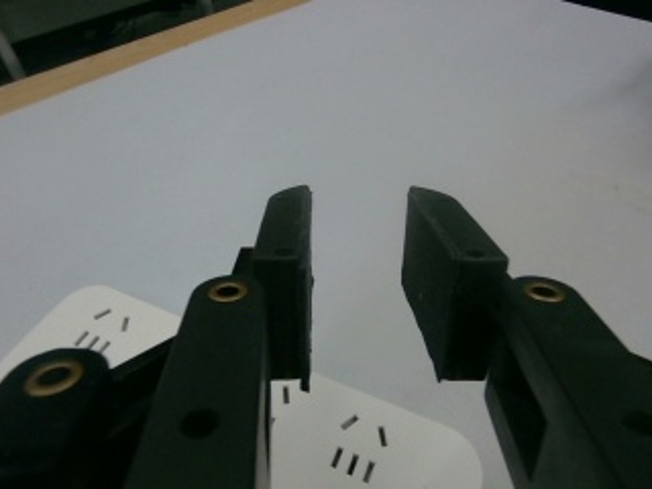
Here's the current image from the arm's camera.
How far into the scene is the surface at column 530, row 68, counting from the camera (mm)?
I'd say 443 millimetres.

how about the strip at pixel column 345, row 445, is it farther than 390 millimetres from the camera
No

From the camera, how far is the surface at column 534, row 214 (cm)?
Estimated at 29.8 centimetres.

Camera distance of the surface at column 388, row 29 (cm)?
The surface at column 388, row 29 sits about 52.0 centimetres away.

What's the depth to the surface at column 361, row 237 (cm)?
Close to 28.7 centimetres.

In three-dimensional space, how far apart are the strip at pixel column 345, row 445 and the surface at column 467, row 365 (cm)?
It comes to 9.9 centimetres.

